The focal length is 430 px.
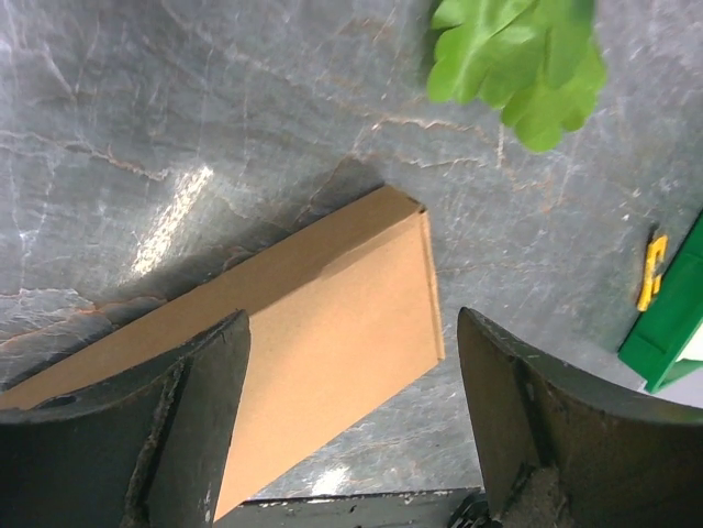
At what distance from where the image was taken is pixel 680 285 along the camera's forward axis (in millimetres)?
534

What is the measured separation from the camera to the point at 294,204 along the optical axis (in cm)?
20.9

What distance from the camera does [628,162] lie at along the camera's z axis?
1.172ft

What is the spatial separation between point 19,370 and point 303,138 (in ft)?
0.512

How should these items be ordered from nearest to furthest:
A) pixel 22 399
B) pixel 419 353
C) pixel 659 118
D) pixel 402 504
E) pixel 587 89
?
pixel 22 399
pixel 587 89
pixel 419 353
pixel 659 118
pixel 402 504

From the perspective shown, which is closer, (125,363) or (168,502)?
(168,502)

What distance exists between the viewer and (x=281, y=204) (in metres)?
0.205

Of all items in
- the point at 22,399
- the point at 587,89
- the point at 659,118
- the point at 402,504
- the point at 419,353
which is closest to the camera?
the point at 22,399

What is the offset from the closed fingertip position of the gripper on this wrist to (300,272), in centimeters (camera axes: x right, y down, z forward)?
(-2.3, -1.6, 4.3)

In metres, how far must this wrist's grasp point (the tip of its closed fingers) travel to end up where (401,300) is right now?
0.088

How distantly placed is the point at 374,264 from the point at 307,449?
130 mm

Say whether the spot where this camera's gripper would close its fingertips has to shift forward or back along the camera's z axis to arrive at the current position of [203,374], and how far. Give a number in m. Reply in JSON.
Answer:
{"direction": "back", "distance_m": 0.045}

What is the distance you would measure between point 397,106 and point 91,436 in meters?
0.191

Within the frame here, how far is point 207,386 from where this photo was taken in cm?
10.7

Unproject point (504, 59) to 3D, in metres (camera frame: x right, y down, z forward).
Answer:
(0.069, -0.097, 0.202)

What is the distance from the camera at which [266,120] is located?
182 mm

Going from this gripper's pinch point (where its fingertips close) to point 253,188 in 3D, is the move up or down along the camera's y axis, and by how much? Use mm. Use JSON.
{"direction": "up", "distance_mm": 54}

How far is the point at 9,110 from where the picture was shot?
0.137 m

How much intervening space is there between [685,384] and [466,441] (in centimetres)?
54.5

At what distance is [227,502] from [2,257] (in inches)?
6.73

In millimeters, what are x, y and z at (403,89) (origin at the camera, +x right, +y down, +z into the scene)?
(22, -86, 210)

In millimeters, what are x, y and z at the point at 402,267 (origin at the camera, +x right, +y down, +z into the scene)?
(22, 1, 220)

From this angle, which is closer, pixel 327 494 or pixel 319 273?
pixel 319 273

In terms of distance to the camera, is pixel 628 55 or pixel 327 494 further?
pixel 327 494

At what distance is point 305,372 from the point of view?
218 mm

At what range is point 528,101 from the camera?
0.201m

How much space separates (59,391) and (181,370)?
11.6 cm
